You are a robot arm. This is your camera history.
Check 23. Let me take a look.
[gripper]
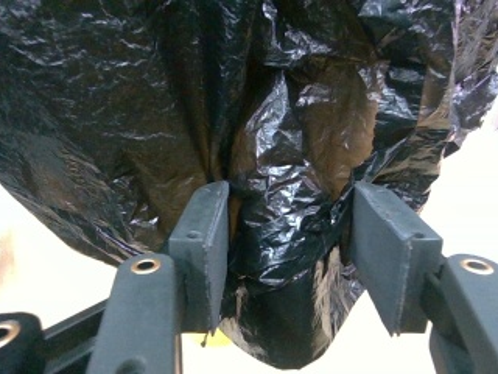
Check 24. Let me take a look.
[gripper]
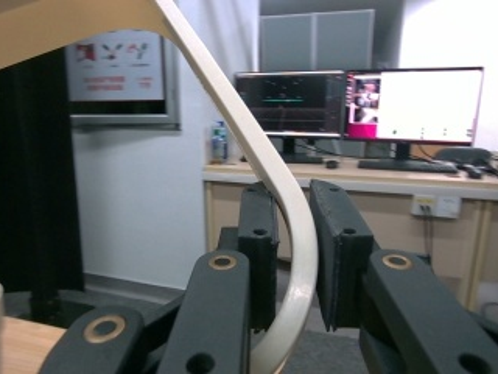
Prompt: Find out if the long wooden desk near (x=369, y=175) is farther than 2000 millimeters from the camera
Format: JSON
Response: {"estimate": false}

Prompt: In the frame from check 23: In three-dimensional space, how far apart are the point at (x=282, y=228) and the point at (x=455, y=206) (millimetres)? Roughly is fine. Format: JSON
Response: {"estimate_mm": 335}

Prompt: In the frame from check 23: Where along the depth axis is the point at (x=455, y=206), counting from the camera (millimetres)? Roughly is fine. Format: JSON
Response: {"estimate_mm": 351}

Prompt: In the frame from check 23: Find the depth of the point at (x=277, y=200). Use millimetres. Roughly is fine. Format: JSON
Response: {"estimate_mm": 91}

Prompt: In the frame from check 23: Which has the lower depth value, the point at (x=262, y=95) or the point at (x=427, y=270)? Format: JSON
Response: {"estimate": "point at (x=427, y=270)"}

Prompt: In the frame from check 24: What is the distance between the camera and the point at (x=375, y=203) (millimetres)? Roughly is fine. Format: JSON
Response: {"estimate_mm": 1383}

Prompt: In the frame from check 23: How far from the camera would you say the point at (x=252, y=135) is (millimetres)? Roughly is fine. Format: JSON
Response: {"estimate_mm": 93}

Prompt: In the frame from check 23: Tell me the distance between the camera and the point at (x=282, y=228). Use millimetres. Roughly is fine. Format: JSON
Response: {"estimate_mm": 90}

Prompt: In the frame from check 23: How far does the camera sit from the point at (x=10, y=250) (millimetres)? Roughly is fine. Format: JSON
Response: {"estimate_mm": 349}

